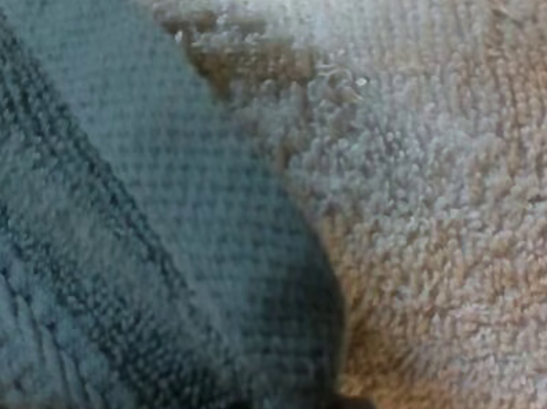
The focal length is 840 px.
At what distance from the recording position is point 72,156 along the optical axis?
0.464 feet

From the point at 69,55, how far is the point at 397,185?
0.062 metres

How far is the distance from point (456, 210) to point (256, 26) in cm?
4.9

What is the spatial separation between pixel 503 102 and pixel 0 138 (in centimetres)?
8.7

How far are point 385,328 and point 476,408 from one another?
22 mm

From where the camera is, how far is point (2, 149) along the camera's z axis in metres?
0.144

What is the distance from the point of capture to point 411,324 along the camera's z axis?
0.509 ft

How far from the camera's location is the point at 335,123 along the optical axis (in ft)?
0.497

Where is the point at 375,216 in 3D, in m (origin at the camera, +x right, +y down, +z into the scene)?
(0.019, 0.002, 0.153)

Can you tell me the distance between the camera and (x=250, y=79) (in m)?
0.152

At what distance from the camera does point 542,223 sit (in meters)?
0.150

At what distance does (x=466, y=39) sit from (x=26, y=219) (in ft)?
0.268

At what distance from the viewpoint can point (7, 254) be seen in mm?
143

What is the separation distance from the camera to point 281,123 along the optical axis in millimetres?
153

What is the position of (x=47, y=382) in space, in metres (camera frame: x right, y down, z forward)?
(-0.037, 0.029, 0.138)

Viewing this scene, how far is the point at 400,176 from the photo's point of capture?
5.97 inches

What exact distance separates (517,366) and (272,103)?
65 millimetres

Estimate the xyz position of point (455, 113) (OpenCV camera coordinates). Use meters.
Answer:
(0.032, -0.016, 0.149)
